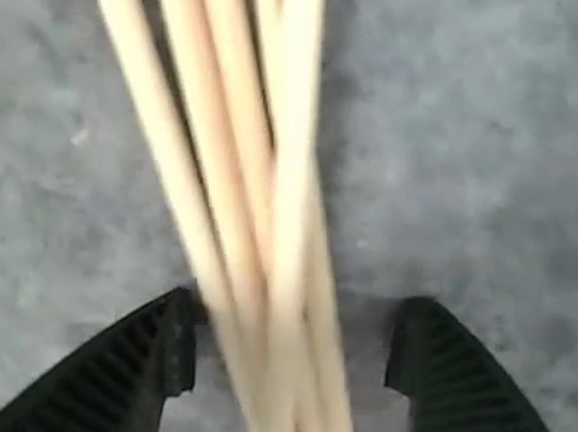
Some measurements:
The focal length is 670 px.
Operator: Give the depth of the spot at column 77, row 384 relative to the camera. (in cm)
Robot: approximately 9.7 cm
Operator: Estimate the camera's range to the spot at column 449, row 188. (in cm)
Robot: approximately 11.6 cm
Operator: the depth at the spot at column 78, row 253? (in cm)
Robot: approximately 11.3 cm
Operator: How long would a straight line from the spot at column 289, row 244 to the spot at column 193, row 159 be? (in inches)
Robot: approximately 0.8 in
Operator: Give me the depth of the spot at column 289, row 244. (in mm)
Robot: approximately 107 mm
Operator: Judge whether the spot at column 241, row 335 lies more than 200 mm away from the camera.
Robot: no
